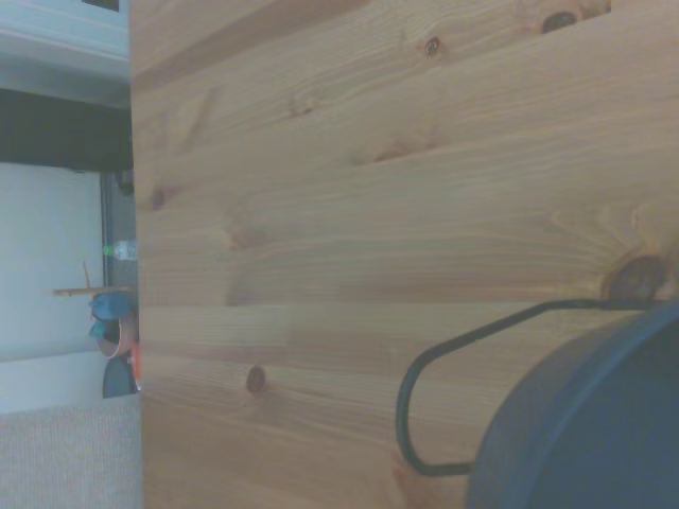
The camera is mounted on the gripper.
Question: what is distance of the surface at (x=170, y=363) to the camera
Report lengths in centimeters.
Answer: Roughly 61.7 centimeters.

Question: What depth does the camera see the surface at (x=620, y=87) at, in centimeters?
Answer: Roughly 31.4 centimeters.

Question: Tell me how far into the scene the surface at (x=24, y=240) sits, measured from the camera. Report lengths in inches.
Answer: Roughly 90.2 inches.

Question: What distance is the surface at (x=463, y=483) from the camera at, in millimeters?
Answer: Roughly 378 millimeters.

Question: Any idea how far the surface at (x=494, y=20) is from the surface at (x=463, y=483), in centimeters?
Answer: Roughly 26.2 centimeters.

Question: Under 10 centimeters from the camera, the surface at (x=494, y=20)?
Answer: No.

